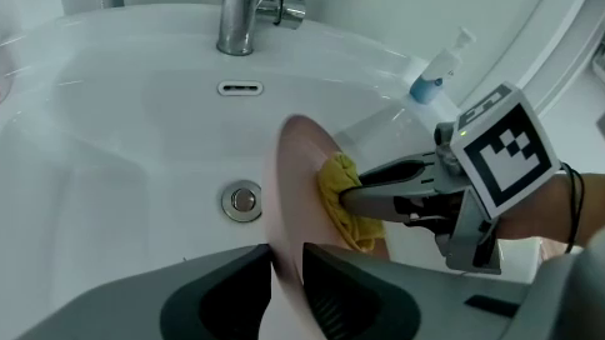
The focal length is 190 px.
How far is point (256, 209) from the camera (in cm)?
25.8
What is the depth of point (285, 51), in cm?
25.7
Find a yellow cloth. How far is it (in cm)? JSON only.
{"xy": [338, 183], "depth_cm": 19.2}
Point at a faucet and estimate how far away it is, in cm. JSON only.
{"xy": [246, 0], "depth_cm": 17.0}
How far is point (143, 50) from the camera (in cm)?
18.2
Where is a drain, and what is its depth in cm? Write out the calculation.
Position in the image: (240, 199)
Edge pixels: (241, 180), (241, 221)
Span in pixels = 221 − 180 = 41 px
True span ≈ 5.9 cm
Distance from the camera = focal length × true span ÷ span in pixels = 190 × 5.9 ÷ 41 = 27.3 cm
